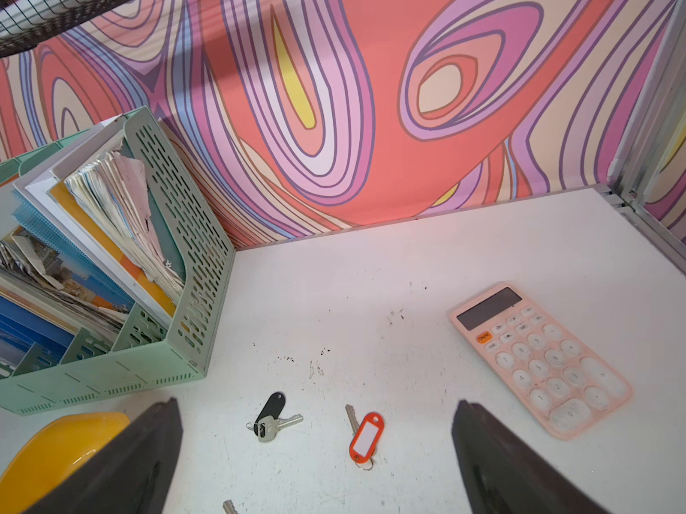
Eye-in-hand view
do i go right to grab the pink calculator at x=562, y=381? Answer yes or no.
yes
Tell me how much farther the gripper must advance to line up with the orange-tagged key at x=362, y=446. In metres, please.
Looks like 0.120 metres.
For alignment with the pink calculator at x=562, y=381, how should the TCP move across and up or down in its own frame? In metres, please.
The alignment correction needed for the pink calculator at x=562, y=381 in the end effector's frame is 0.231 metres right and 0.136 metres down.
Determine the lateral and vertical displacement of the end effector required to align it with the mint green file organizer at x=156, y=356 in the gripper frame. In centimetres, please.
The alignment correction needed for the mint green file organizer at x=156, y=356 in the end effector's frame is 21.5 centimetres left and 18.5 centimetres down.
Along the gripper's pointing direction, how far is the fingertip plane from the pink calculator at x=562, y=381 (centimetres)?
13.7 centimetres or so.
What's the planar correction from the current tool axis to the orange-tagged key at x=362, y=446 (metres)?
The in-plane displacement from the gripper axis to the orange-tagged key at x=362, y=446 amounts to 0.041 metres right and 0.206 metres down.
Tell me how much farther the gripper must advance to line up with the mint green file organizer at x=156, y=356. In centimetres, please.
About 21.5 centimetres, forward only.
